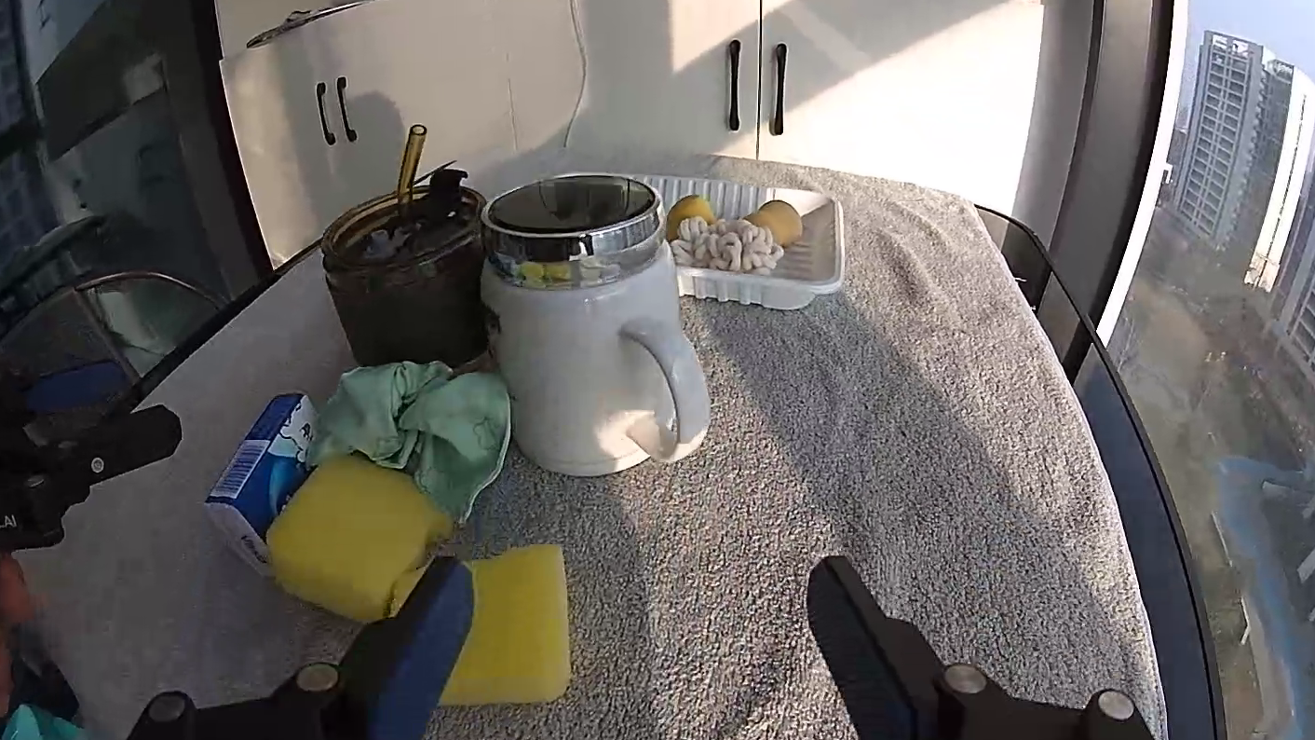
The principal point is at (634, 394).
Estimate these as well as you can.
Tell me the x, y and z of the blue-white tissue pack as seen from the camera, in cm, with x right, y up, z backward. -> (-16.3, -2.0, -20.6)
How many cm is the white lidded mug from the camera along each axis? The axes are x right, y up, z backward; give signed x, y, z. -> (-2.1, 2.7, -22.2)
